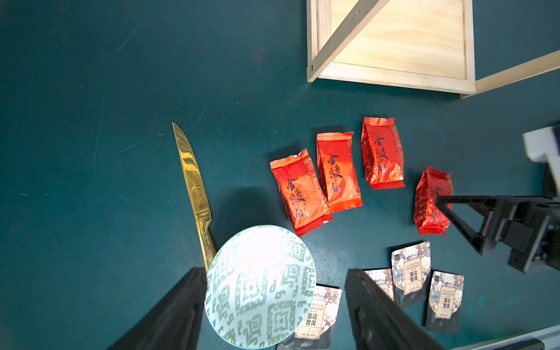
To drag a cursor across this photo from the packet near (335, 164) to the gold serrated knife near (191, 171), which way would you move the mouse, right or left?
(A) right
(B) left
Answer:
(B) left
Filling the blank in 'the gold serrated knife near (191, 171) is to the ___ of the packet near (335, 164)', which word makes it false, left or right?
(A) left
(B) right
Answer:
(B) right
